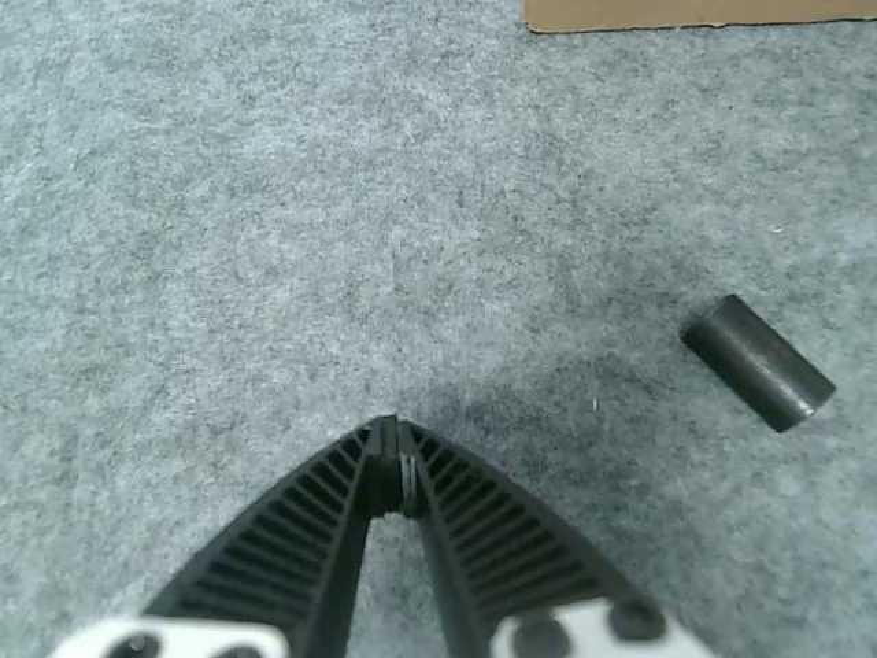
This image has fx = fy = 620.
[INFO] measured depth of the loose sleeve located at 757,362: 15.7 cm
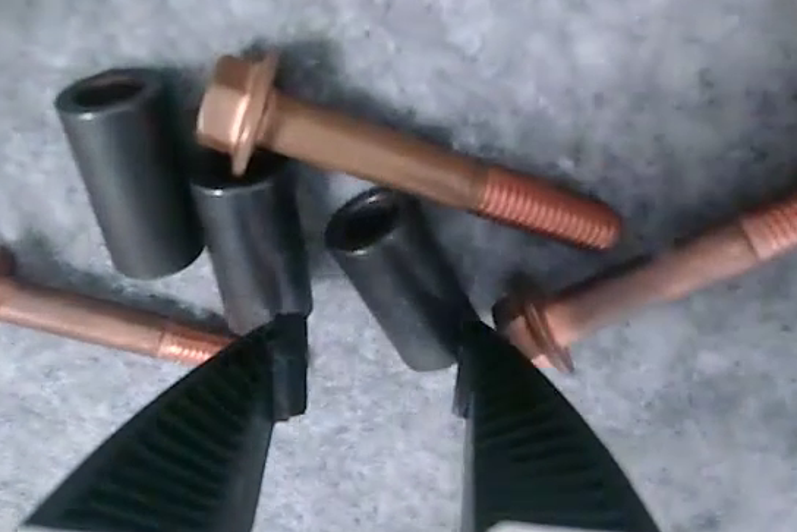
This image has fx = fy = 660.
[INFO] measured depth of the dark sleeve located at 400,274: 11.7 cm
